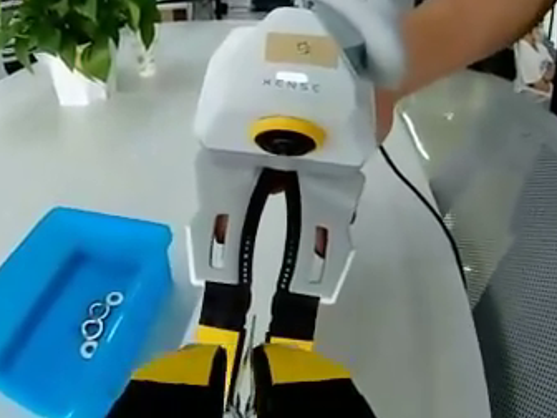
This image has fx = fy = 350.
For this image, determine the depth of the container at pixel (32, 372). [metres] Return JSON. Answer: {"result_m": 0.190}
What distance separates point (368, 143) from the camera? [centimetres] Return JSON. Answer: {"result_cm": 13.6}
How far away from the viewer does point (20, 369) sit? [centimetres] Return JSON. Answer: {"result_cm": 18.8}
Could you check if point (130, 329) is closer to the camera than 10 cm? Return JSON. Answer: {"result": false}
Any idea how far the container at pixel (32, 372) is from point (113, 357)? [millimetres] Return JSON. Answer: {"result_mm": 82}
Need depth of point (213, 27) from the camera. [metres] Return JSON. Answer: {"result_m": 1.424}
